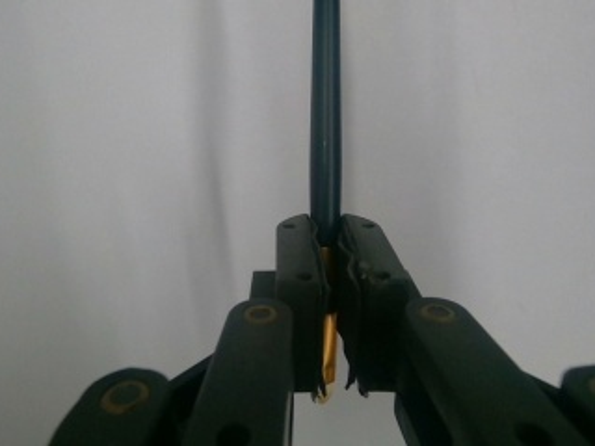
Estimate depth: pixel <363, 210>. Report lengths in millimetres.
Its depth is about 171 mm.
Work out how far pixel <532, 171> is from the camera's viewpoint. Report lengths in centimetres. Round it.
Approximately 19 cm.
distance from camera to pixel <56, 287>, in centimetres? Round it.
Maybe 15 cm.
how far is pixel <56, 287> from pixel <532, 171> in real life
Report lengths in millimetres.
I'd say 207 mm.
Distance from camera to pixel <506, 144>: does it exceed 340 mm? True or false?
false
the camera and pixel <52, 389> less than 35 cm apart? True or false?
true
